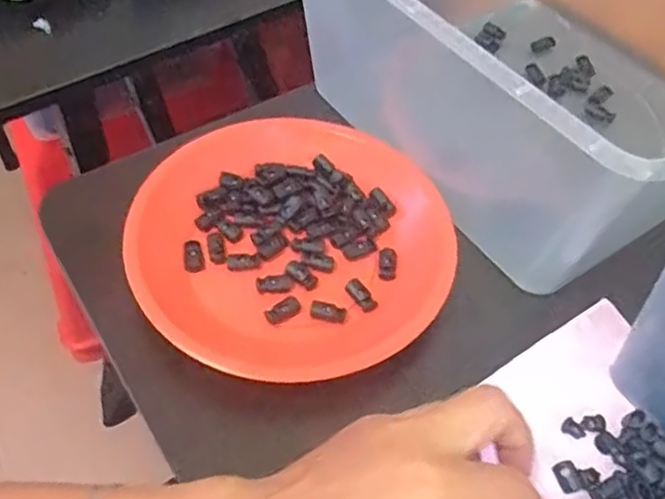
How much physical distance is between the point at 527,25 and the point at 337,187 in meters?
0.26

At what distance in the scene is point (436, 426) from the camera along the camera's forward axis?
0.27m

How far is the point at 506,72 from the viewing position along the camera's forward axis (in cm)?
30.5

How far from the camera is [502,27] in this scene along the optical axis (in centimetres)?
57.4

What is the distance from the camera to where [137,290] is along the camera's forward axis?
1.130 feet

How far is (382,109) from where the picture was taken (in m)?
0.49

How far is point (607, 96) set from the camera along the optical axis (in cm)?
52.6

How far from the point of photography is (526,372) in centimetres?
36.8

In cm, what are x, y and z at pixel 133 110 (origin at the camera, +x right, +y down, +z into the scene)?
(-17.7, -12.4, 56.6)

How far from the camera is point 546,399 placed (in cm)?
36.2

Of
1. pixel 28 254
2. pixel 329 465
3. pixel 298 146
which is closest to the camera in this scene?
pixel 329 465

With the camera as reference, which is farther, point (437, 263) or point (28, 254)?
point (28, 254)

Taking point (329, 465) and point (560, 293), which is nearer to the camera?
point (329, 465)

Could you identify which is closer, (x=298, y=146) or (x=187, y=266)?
(x=187, y=266)

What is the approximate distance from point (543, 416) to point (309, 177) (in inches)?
8.19

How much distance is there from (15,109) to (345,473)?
38.6cm

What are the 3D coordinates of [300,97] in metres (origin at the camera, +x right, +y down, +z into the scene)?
(-0.026, -0.122, 0.519)

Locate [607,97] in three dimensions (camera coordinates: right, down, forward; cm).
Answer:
(21.7, -12.1, 52.6)

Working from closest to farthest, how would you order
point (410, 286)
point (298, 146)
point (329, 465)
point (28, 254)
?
point (329, 465) → point (410, 286) → point (298, 146) → point (28, 254)

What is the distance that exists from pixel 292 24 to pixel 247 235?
0.27 metres

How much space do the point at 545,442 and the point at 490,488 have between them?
11.0 centimetres

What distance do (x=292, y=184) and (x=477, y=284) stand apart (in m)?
0.14

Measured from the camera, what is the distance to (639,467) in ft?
1.09
